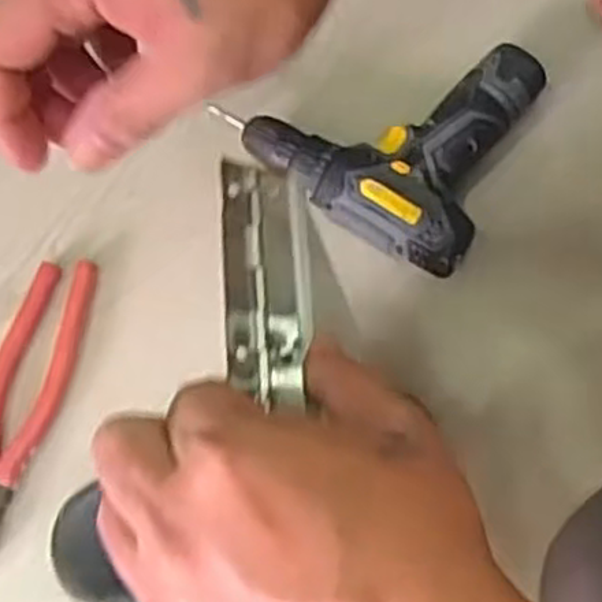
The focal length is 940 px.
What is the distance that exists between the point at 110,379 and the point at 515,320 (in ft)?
0.99

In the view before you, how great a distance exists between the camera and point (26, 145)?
324 mm

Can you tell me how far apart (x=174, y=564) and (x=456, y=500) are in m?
0.08

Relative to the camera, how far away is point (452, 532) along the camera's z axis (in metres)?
0.28

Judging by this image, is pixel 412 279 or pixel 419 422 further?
pixel 412 279

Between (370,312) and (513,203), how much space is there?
14.0cm

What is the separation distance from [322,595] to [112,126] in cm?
16.2

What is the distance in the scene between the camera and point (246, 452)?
27.0 cm

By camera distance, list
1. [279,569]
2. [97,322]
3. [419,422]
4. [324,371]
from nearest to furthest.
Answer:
[279,569]
[419,422]
[324,371]
[97,322]

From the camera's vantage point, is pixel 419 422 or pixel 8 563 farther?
pixel 8 563

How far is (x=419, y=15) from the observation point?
0.82 metres

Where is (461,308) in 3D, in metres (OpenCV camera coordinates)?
(0.121, 0.005, 0.701)

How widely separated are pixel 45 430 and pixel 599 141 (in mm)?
467

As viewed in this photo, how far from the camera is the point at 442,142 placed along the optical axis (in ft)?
2.26

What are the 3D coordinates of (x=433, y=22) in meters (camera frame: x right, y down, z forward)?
(0.120, -0.254, 0.823)

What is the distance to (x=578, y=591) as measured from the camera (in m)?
0.33

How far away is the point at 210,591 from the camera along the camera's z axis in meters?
0.28

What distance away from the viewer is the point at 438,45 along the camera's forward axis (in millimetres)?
833

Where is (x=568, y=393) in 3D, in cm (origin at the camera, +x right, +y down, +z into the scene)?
(19.6, 6.7, 68.9)

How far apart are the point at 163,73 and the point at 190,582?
0.15 m

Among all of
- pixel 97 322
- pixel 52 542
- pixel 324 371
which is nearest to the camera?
pixel 324 371

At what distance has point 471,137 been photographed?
684 millimetres

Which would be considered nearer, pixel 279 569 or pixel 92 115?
pixel 279 569
